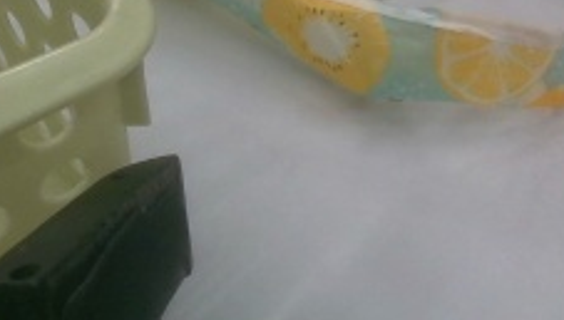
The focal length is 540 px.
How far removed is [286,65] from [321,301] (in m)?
0.100

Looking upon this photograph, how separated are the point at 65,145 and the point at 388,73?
0.361 feet

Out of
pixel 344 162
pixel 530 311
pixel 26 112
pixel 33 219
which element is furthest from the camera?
pixel 344 162

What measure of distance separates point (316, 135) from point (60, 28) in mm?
97

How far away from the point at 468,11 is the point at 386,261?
149 millimetres

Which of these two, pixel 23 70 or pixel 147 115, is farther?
pixel 147 115

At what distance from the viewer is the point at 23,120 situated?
0.262ft

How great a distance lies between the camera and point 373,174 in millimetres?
185

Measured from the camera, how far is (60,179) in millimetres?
109

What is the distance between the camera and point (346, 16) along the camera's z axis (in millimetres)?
172

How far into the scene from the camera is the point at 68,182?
0.361 ft

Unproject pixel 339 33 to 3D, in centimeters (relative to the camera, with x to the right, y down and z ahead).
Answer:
(1.9, -4.2, 17.6)

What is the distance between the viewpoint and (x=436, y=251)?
16.7 cm

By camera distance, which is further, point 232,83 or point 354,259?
point 232,83

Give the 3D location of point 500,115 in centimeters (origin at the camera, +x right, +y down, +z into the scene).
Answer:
(8.9, -1.8, 21.0)

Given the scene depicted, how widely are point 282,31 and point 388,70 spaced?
3.9cm

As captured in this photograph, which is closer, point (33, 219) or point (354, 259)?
point (33, 219)

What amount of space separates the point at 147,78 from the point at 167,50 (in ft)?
0.053

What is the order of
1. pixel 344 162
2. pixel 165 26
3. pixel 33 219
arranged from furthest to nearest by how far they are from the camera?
pixel 165 26, pixel 344 162, pixel 33 219

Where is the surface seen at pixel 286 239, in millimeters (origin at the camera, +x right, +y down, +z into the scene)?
(2, 24, 167)

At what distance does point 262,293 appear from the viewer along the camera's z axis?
6.12 inches

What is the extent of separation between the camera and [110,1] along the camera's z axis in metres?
0.098

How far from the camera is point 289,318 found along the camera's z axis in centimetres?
15.1
